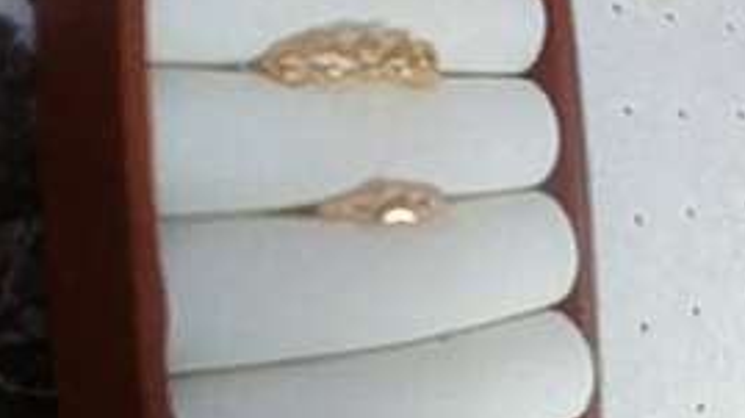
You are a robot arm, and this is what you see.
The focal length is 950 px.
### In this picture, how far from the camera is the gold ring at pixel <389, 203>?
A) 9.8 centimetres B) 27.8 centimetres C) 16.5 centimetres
A)

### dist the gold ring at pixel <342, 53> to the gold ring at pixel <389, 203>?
1.6 centimetres

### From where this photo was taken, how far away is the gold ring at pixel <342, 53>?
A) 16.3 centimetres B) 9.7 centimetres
B)

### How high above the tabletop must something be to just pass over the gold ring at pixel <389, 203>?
2.3 centimetres

